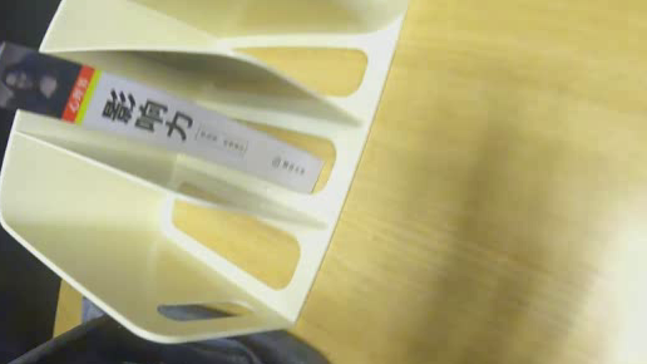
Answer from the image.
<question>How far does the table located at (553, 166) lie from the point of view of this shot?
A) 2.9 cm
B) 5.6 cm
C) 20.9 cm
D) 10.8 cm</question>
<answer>C) 20.9 cm</answer>
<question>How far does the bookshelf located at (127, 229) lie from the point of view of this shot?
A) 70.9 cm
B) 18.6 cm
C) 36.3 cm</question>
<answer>C) 36.3 cm</answer>
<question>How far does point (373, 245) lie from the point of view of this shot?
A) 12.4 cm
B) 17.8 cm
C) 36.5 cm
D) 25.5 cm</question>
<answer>D) 25.5 cm</answer>
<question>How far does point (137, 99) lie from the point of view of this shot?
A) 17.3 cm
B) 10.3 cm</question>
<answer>A) 17.3 cm</answer>
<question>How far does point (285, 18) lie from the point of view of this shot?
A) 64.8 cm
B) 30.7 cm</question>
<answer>B) 30.7 cm</answer>
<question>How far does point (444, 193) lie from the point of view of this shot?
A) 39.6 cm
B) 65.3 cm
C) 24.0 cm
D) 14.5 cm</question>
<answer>C) 24.0 cm</answer>
